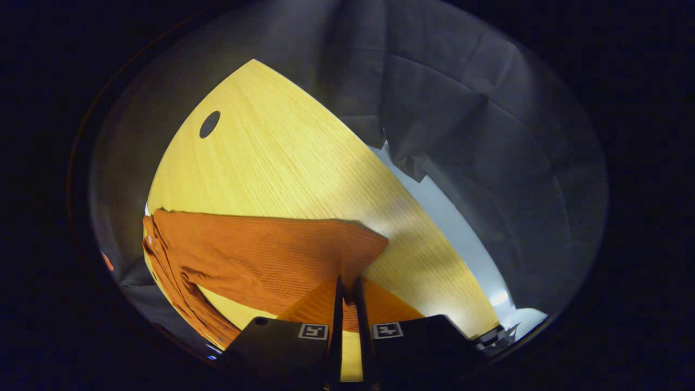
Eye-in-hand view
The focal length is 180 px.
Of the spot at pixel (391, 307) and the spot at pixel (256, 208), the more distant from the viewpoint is the spot at pixel (256, 208).
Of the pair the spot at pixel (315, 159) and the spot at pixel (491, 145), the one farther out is the spot at pixel (491, 145).
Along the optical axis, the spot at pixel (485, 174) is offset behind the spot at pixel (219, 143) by 19.1 cm.
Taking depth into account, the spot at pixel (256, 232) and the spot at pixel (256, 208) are 2.6 cm apart.
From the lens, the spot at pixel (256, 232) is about 14.3 cm away.
